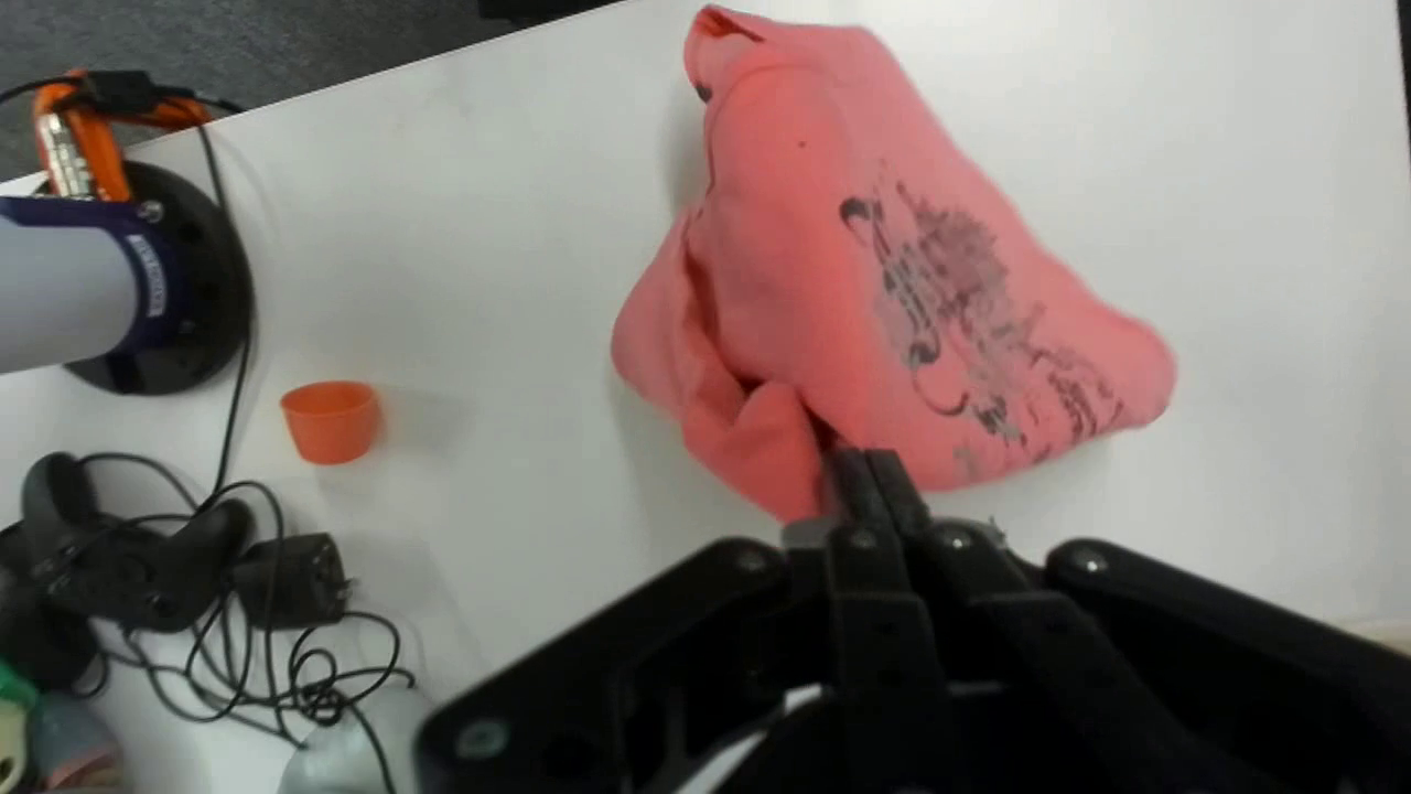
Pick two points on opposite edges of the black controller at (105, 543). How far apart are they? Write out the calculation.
Actual size ≈ 13.9 cm
Opposite edges: (22, 520), (225, 576)
Size in pixels = √((225 − 22)² + (576 − 520)²) = 211 px
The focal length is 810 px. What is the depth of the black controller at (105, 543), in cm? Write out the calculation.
Depth = focal length × actual size ÷ size in pixels = 810 × 13.9 ÷ 211 = 53.4 cm
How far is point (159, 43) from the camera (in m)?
1.210
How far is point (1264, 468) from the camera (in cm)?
53.8
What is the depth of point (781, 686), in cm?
12.6
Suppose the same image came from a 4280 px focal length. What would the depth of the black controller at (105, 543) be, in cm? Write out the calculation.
Depth = focal length × actual size ÷ size in pixels = 4280 × 13.9 ÷ 211 = 282.0 cm
